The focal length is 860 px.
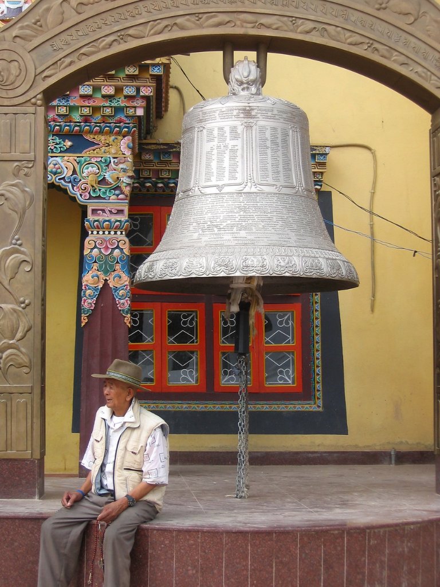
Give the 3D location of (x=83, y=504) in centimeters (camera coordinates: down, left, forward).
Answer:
(113, 73, 463)

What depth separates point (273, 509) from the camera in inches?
198

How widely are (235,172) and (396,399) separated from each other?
3657mm

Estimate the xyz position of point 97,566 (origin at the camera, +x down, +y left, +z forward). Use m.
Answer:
(1.42, 0.64, 4.50)

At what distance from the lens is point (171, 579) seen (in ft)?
14.6

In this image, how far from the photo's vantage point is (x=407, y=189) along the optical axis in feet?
26.7

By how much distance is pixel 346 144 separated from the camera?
814 cm

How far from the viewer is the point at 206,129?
5344 millimetres

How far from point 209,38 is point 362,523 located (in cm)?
300

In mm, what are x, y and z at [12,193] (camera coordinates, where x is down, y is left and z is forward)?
(-598, 1239, 5152)

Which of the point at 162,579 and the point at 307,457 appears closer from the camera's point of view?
the point at 162,579

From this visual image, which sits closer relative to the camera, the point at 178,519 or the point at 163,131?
the point at 178,519

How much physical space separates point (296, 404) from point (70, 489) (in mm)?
2872

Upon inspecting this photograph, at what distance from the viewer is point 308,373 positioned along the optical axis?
7.91 metres

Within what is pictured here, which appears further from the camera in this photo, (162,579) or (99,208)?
(99,208)

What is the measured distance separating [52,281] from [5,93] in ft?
9.71

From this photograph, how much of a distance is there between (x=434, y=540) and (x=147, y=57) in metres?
3.35

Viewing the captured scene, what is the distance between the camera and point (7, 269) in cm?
512

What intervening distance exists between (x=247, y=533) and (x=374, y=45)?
118 inches

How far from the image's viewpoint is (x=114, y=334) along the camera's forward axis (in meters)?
7.10

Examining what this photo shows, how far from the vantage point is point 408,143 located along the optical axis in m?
8.20
